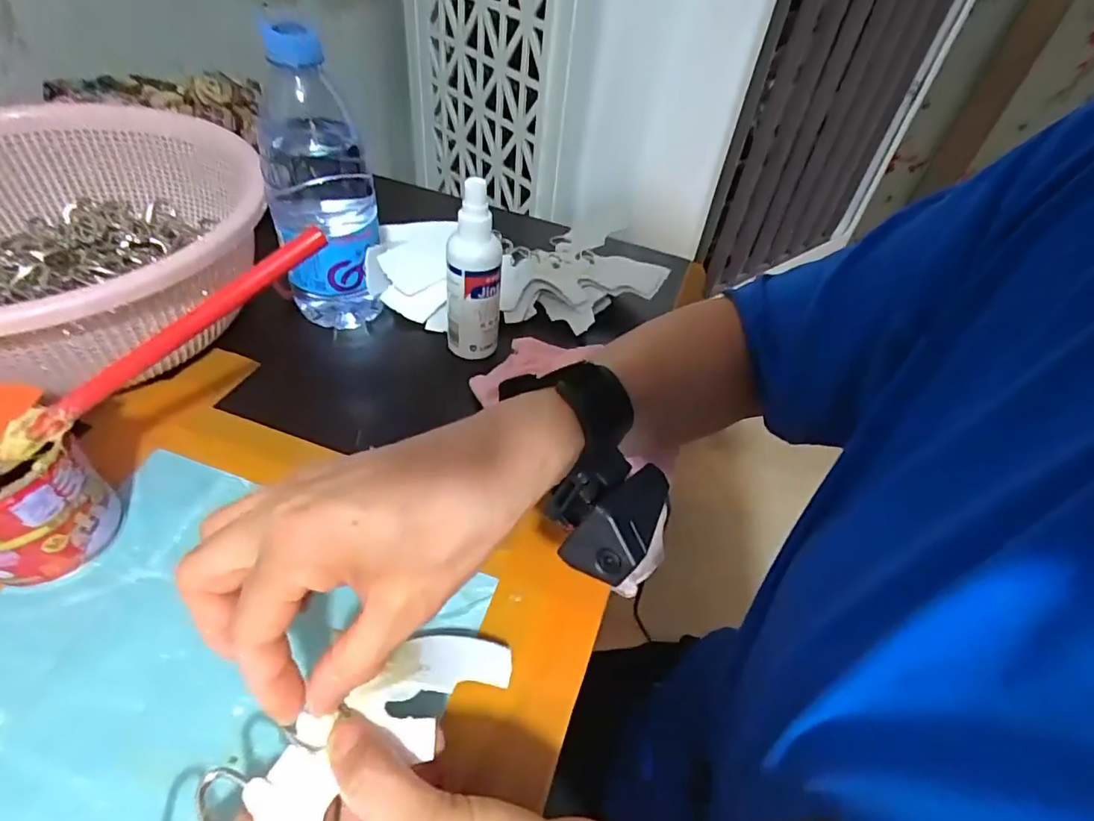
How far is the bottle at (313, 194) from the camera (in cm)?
40.4
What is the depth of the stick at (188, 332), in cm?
27.7
